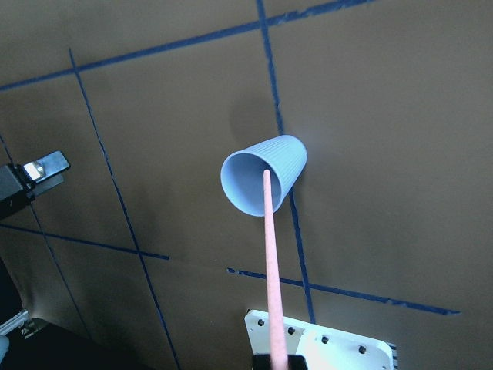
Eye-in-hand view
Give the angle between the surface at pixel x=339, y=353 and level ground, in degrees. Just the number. 20
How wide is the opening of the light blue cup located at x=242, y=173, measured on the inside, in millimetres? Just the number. 76
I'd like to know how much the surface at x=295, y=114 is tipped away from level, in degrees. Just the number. 0
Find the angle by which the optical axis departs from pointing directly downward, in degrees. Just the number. 40
